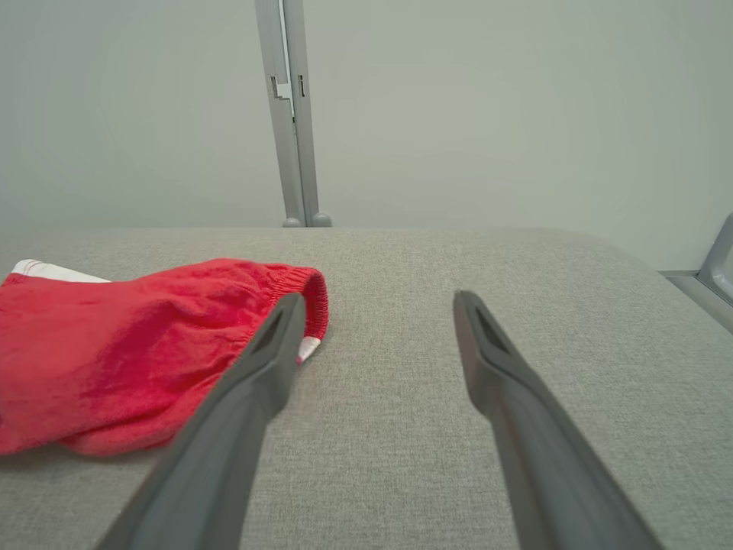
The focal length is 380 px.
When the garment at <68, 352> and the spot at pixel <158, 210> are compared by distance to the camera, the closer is the garment at <68, 352>.
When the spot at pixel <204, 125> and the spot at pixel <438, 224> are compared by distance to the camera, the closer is the spot at pixel <204, 125>.
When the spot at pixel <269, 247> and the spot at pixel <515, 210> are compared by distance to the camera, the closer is the spot at pixel <269, 247>.
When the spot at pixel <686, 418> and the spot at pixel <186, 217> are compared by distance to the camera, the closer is the spot at pixel <686, 418>.
